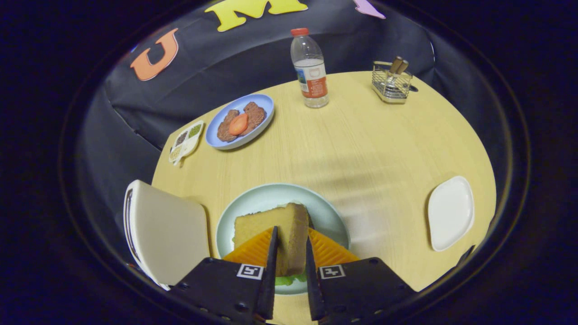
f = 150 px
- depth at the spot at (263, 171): 10.5 inches
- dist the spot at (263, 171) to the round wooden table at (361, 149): 7.3 inches
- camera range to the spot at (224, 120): 14.7 inches
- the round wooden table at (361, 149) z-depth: 9.6 inches
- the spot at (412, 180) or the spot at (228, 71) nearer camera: the spot at (412, 180)
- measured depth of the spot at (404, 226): 5.9 inches
